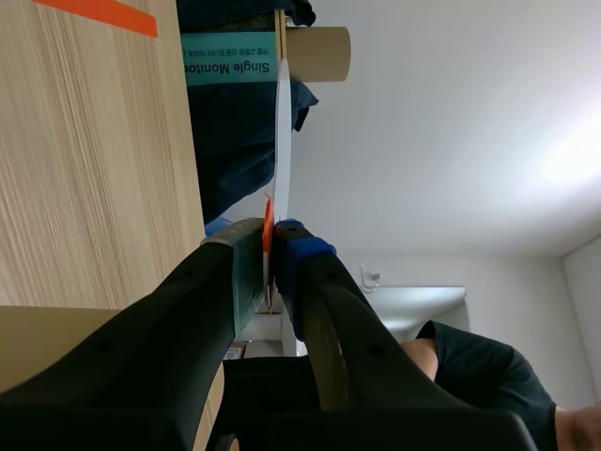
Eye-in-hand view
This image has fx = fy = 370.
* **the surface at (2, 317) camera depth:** 0.153 m
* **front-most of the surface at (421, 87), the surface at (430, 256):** the surface at (421, 87)
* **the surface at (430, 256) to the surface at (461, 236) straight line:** 0.353 m
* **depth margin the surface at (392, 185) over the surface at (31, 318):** 1.580 m
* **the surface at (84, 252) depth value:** 0.263 m
